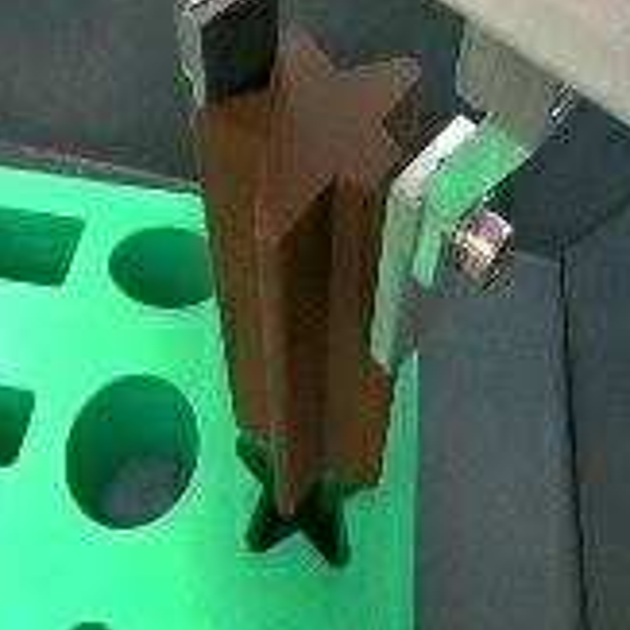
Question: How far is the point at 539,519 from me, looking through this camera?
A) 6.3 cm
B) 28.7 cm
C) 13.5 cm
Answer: B

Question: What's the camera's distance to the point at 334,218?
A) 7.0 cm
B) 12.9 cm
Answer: B

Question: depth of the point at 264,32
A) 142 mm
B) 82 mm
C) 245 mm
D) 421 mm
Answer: A

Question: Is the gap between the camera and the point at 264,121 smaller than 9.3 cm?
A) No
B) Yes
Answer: A

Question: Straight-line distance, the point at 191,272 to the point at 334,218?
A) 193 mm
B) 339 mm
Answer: A

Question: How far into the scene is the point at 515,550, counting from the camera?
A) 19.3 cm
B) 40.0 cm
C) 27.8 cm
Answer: C

